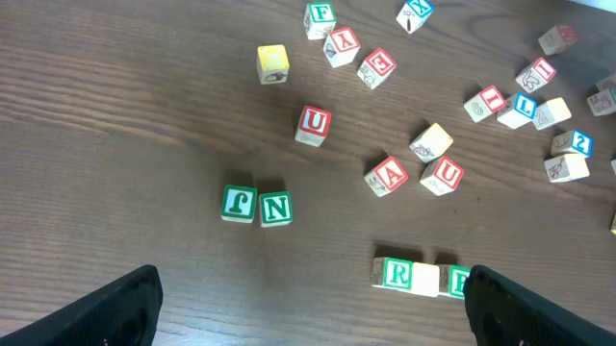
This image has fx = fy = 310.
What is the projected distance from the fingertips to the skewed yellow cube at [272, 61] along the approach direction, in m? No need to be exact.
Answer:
0.29 metres.
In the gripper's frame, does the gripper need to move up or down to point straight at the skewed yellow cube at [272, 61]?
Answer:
Up.
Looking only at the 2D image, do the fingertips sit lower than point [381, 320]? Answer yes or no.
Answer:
No.
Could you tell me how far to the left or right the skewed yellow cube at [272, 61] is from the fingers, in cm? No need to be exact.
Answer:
Left by 4 centimetres.
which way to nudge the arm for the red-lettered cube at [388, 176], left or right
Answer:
Right.
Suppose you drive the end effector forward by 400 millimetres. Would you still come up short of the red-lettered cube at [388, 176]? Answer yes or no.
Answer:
No.
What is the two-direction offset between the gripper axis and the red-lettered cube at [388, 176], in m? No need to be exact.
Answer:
Right by 0.08 metres; down by 0.08 metres.
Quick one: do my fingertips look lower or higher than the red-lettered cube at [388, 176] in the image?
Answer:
Lower.
